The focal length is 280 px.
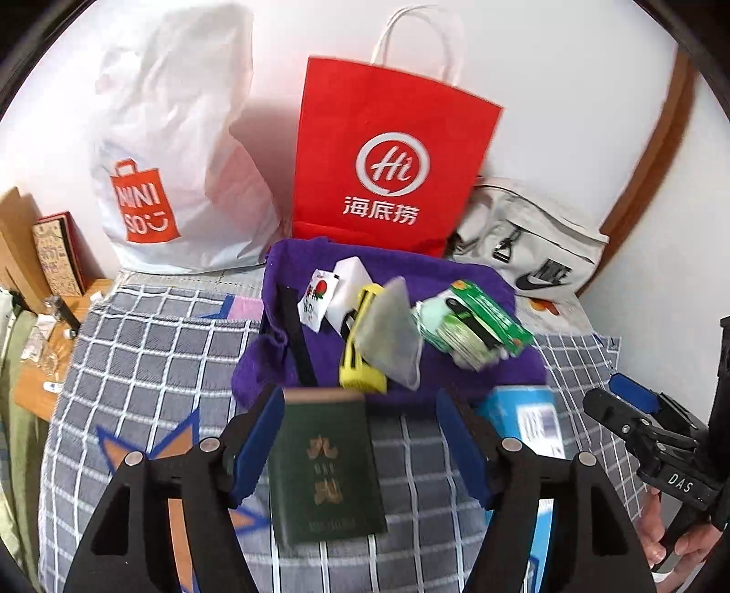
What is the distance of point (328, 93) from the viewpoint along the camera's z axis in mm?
223

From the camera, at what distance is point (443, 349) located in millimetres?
328

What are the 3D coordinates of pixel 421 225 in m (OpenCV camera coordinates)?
(0.083, -0.125, 0.363)

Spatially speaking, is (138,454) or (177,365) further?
(177,365)

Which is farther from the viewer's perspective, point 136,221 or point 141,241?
point 141,241

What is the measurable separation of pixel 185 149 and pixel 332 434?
10.66 inches

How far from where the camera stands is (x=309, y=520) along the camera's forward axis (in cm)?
14.8

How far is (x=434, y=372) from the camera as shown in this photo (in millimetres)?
312

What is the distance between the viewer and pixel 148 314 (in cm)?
27.1

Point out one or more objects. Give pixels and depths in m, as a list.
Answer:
- purple cloth [388,379]: 0.274 m
- dark green booklet [326,465]: 0.176 m

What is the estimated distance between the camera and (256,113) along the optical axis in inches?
12.00

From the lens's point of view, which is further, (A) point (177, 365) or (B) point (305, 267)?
(B) point (305, 267)

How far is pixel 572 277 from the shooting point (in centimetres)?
41.5

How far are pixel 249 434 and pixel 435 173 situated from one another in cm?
33.2

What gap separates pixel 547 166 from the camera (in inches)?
15.44

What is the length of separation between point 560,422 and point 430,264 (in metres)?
0.298

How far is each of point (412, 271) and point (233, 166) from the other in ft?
0.894

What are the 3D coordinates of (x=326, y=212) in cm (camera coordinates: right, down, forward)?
(-4.4, -13.6, 34.7)
